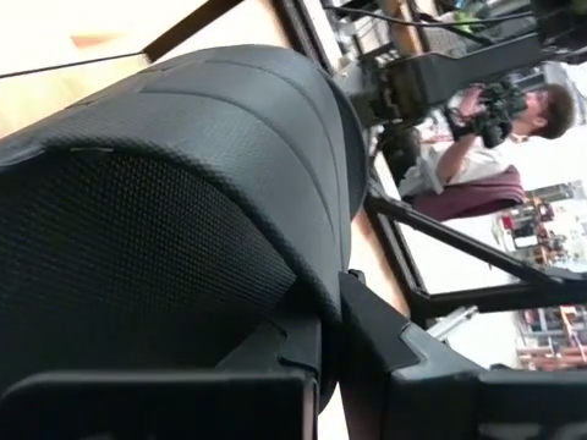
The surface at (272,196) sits 8.0 cm from the camera.
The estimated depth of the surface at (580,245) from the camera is 421.6 cm.
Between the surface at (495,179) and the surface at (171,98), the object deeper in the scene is the surface at (495,179).
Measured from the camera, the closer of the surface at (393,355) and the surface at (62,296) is the surface at (393,355).
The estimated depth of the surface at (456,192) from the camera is 201.7 cm.
